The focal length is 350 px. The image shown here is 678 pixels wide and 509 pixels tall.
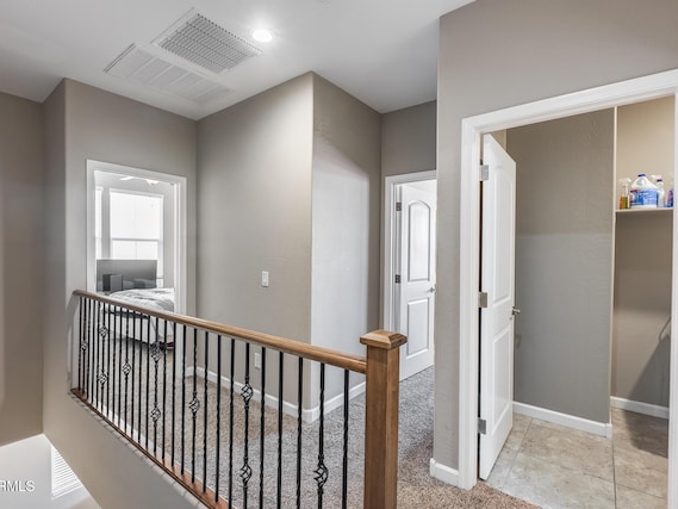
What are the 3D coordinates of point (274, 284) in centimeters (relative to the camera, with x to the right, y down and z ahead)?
(-55, 25, 297)

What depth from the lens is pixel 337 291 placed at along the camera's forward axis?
3.03 m

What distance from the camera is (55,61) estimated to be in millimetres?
2553

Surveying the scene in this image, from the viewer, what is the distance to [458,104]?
1981 millimetres

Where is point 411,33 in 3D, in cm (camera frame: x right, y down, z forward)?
(46, -140, 224)

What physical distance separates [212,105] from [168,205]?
1.20m

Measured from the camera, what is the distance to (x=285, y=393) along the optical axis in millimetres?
2951

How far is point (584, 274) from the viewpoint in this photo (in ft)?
8.67

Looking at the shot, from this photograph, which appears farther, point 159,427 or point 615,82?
point 159,427

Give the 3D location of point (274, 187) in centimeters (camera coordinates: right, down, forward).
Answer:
(-55, -57, 296)

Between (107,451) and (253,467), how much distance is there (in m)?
1.12

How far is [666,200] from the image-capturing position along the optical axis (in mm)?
2688

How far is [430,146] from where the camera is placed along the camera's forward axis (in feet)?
10.5

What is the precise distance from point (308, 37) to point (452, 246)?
1.63m

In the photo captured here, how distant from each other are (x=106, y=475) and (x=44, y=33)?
9.86 feet

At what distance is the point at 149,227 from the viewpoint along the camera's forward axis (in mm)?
3826

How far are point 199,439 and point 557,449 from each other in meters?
2.44

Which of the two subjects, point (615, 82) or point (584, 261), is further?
point (584, 261)

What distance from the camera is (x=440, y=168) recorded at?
205cm

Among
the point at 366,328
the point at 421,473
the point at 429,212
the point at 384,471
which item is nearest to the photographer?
the point at 384,471

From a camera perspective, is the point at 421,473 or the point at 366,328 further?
the point at 366,328

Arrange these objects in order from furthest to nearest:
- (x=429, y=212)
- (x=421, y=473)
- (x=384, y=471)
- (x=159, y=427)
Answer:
1. (x=429, y=212)
2. (x=159, y=427)
3. (x=421, y=473)
4. (x=384, y=471)

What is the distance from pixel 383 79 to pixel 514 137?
3.87ft
